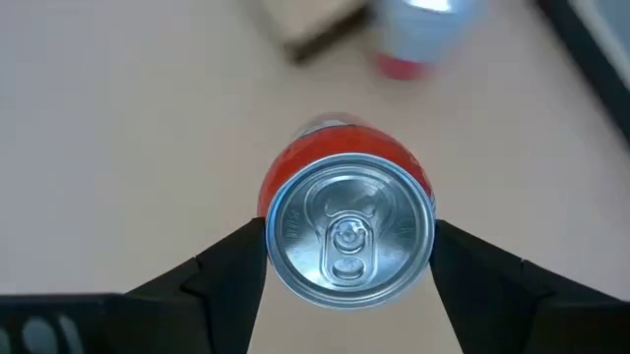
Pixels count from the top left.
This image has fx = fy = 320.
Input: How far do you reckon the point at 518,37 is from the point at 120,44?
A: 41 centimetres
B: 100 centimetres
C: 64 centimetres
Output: A: 41 centimetres
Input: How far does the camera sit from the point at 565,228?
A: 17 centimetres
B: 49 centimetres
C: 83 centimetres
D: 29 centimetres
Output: D: 29 centimetres
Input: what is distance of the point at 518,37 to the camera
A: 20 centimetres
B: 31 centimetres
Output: B: 31 centimetres
